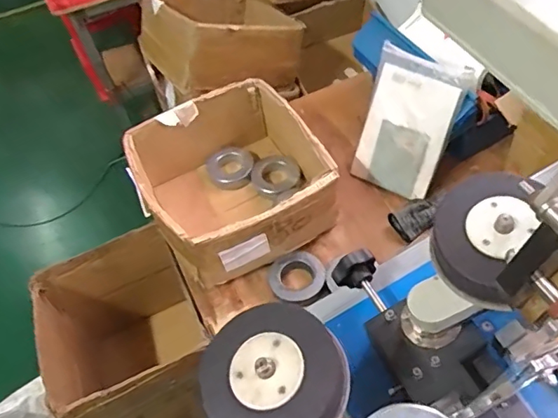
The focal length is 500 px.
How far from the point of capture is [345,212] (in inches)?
41.58

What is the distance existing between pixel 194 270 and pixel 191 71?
515 mm

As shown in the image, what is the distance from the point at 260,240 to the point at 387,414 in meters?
0.53

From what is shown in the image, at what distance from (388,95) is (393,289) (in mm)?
467

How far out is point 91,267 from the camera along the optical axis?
3.563ft

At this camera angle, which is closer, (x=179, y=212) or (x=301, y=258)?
(x=301, y=258)

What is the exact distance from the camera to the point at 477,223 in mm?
494

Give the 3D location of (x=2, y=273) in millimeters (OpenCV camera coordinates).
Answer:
(-1034, 242, 1948)

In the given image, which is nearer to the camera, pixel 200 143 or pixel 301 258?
pixel 301 258

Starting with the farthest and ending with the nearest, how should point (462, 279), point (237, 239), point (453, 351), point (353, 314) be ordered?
point (237, 239), point (353, 314), point (453, 351), point (462, 279)

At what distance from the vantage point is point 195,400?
107.1cm

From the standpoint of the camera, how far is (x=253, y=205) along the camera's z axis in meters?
1.09

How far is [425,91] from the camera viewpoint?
0.97 metres

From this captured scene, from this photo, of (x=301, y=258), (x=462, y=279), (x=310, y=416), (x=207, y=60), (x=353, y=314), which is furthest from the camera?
(x=207, y=60)

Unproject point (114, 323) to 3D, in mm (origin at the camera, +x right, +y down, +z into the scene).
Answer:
(-419, 292, 1311)

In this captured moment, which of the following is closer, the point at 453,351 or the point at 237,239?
the point at 453,351

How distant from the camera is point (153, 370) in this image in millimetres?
894

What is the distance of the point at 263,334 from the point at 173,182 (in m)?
0.72

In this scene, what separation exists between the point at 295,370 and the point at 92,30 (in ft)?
6.32

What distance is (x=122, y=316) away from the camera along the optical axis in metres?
1.31

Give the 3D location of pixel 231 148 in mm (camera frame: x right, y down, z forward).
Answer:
(-107, -140, 1158)

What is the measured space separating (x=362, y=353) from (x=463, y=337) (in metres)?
0.14

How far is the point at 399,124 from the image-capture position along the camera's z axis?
1.02 metres
